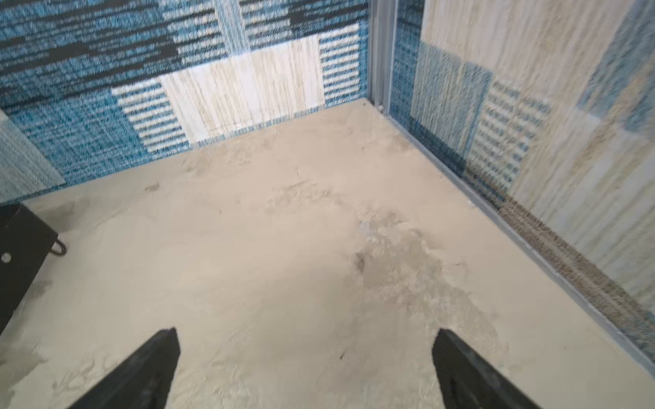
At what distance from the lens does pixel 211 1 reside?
0.344 metres

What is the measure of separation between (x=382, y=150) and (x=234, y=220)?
0.718 ft

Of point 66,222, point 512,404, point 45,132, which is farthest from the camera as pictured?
point 45,132

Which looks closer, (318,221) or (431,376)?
(431,376)

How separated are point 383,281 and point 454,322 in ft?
0.201

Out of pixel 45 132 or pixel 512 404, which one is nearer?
pixel 512 404

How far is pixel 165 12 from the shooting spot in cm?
33.3

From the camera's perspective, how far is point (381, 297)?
242 mm

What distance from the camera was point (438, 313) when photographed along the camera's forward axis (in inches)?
9.07

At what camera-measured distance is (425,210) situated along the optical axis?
30.1 cm

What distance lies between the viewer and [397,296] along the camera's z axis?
0.794 feet

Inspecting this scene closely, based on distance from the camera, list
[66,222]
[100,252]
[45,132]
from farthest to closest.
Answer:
[45,132]
[66,222]
[100,252]

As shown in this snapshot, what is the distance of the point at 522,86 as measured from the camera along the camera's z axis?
268 mm

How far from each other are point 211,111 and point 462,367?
18.19 inches

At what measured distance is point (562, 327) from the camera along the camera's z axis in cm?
21.9

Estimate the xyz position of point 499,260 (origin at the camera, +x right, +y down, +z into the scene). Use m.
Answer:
(0.155, 0.048, 0.257)

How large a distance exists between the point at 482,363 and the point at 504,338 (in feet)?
0.558

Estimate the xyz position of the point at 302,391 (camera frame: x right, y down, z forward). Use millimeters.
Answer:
(-20, 130, 199)

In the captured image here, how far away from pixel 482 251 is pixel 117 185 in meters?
0.484

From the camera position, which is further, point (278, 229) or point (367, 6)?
point (367, 6)

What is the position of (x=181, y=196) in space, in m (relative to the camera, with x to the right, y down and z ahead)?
(-0.203, -0.011, 0.349)

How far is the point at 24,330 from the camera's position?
0.239 meters

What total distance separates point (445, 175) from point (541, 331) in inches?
6.70
